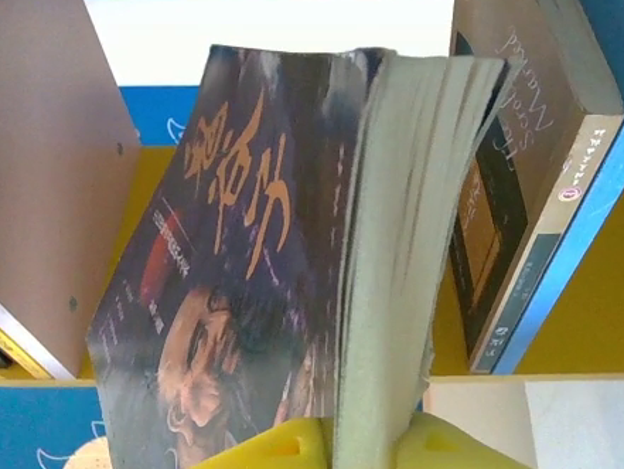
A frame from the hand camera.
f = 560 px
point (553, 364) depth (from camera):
13in
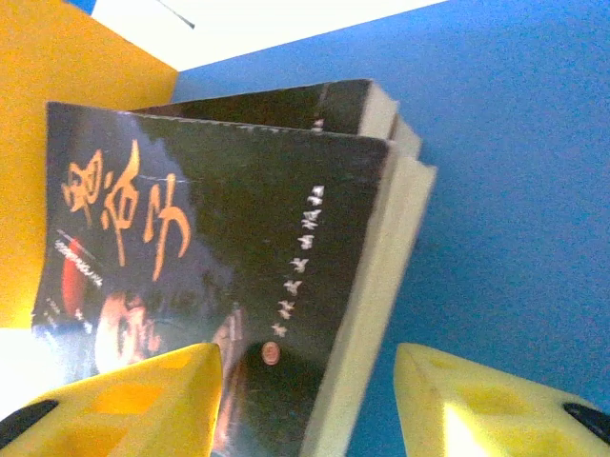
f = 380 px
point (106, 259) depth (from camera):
6in
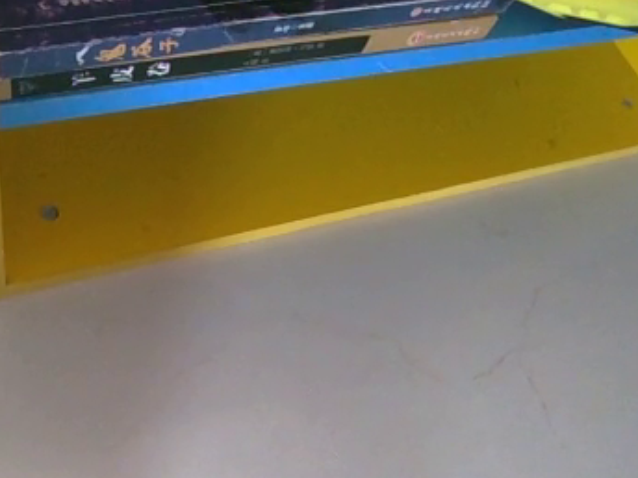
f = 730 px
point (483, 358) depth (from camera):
17in
